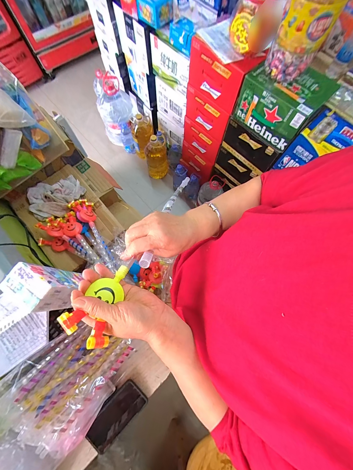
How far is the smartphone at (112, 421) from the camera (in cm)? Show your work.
Edge pixels: (138, 387), (89, 443)
Real span parallel to the image plane: about 18.1 cm
Apparent span = sqrt((138 - 89)^2 + (443 - 387)^2) = 74 px
Focal length: about 190 px
Depth = focal length * real span / apparent span = 190 * 18.1 / 74 = 46.5 cm
